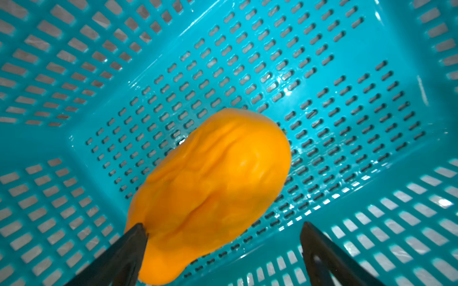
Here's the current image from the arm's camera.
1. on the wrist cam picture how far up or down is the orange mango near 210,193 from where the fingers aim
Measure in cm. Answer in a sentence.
Jog 2.4 cm up.
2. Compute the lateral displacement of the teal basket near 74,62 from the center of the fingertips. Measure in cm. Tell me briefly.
Estimate: 9.9 cm left.
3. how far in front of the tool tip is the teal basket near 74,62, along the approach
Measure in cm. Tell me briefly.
5.4 cm along the approach axis.
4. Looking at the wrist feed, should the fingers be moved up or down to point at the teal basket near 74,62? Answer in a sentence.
Shift up, then it points at the teal basket near 74,62.
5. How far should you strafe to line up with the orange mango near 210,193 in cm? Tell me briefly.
Roughly 0.7 cm left for the orange mango near 210,193.
